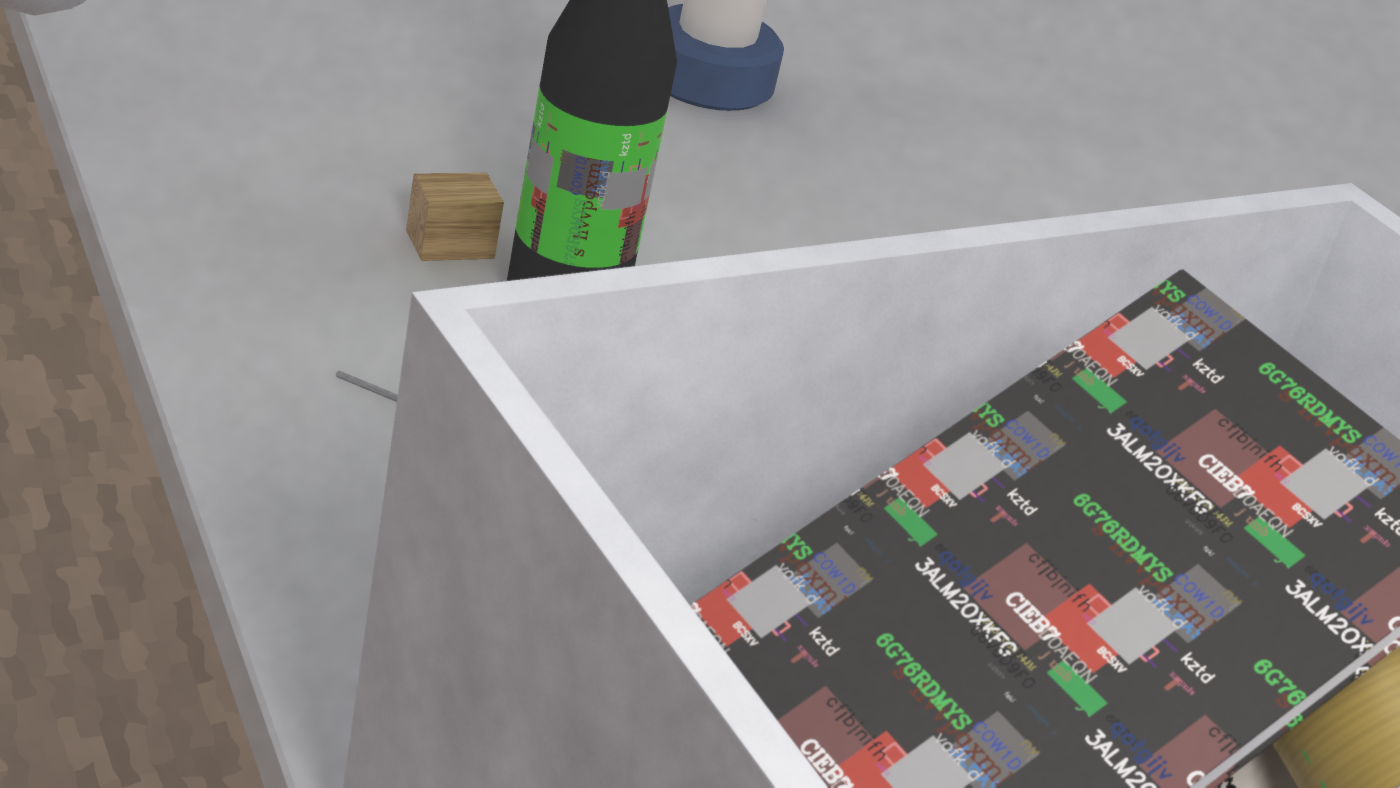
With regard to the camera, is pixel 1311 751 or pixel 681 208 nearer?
pixel 1311 751

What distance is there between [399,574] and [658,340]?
4.11 inches

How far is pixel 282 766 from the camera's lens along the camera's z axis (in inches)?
28.18

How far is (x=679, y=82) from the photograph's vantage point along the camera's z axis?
121.0 centimetres

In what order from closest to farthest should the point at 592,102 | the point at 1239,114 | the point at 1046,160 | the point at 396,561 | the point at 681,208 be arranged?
the point at 396,561 → the point at 592,102 → the point at 681,208 → the point at 1046,160 → the point at 1239,114

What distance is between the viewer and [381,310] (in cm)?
96.7

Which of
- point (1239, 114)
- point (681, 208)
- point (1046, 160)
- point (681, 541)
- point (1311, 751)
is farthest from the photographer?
point (1239, 114)

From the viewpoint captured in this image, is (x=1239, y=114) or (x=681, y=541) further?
(x=1239, y=114)

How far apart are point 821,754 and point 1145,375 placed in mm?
148

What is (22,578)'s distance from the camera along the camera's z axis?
65.76 inches

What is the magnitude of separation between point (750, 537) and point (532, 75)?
58.3 centimetres

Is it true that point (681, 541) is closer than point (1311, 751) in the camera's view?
No

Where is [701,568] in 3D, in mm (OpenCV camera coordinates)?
(1, 59, 686)

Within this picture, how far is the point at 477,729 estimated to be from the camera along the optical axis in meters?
0.573

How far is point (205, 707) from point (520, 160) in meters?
0.667

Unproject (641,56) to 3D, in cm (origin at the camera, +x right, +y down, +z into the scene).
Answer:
(-2.6, -15.0, 90.5)

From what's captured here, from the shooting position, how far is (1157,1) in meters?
1.523

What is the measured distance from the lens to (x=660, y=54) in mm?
912

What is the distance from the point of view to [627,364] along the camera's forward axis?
61.3cm

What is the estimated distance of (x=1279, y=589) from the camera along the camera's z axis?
1.740 feet

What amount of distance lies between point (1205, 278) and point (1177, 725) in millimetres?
261

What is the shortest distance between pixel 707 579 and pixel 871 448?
2.81 inches

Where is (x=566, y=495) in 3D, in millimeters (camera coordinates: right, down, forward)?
(-33, 25, 507)
